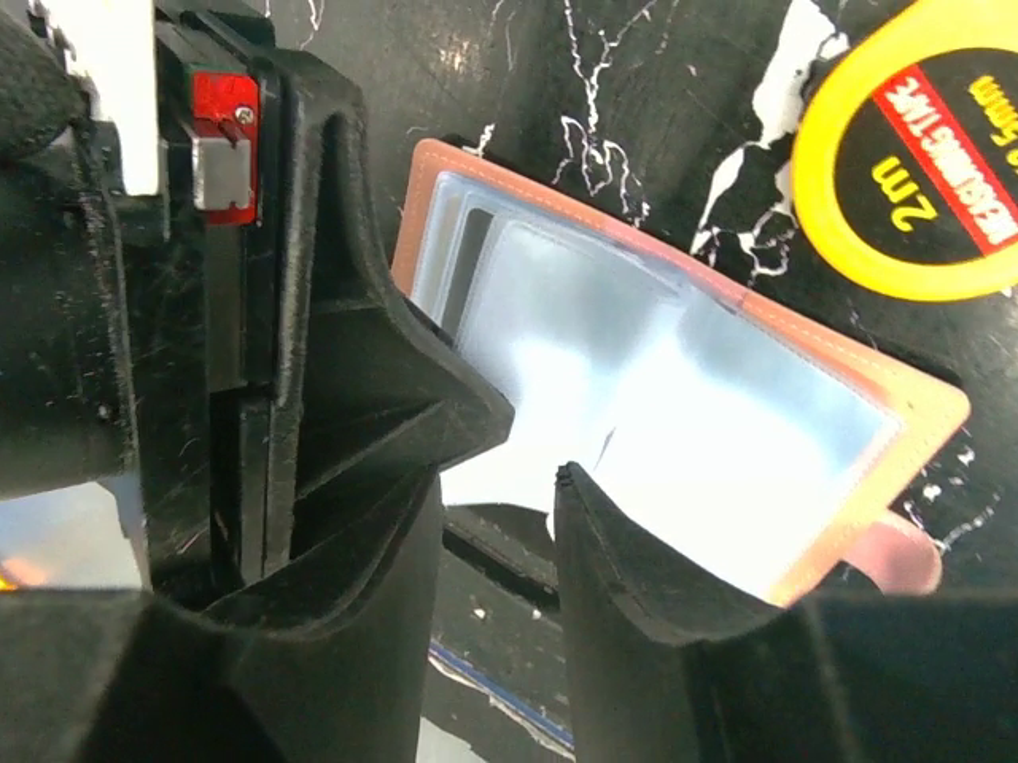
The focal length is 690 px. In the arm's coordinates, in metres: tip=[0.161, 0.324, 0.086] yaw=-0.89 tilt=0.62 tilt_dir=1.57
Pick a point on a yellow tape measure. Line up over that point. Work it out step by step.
Yellow tape measure: pixel (986, 150)
Where the gripper would land: (597, 368)
Offset right in the picture ≈ 0.076 m
Offset up in the picture ≈ 0.066 m
Picture right, in the arm's axes = (cos(yaw), sin(yaw)) = (cos(-0.89), sin(-0.89)) = (0.629, -0.777)
Picture up, in the arm's axes = (-sin(yaw), cos(yaw)) = (0.777, 0.629)
Move = offset right * picture right + offset up * picture up = 0.076 * (0.629, -0.777) + 0.066 * (0.777, 0.629) = (0.099, -0.018) m
Target = tip + move = (0.161, 0.324) + (0.099, -0.018) = (0.260, 0.306) m
Length of the move = sqrt(0.099^2 + (-0.018)^2) = 0.101 m
Lined up already (within 0.02 m)? 0.101 >= 0.02, so no
